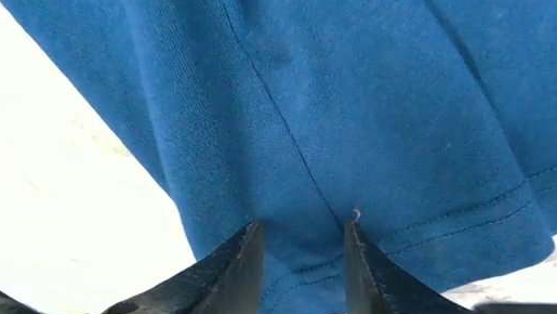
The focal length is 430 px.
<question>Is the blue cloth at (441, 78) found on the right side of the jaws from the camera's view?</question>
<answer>Yes.</answer>
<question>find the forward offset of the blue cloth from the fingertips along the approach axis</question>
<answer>About 18 millimetres.</answer>
